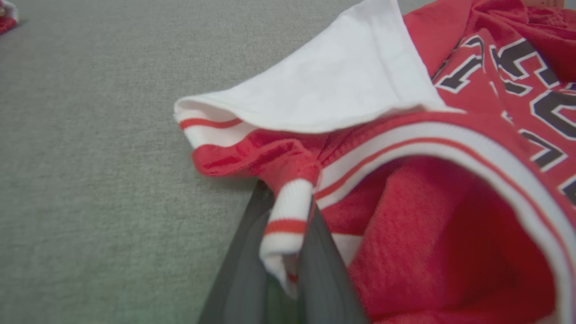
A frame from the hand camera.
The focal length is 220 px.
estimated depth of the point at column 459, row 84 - 4.4 in
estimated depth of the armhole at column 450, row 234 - 2.9 in
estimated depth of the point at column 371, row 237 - 2.8 in
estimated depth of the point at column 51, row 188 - 3.5 in
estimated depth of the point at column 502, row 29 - 5.9 in
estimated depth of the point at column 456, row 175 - 2.8 in
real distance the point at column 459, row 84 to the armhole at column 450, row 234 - 3.3 in
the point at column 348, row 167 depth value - 3.4 in
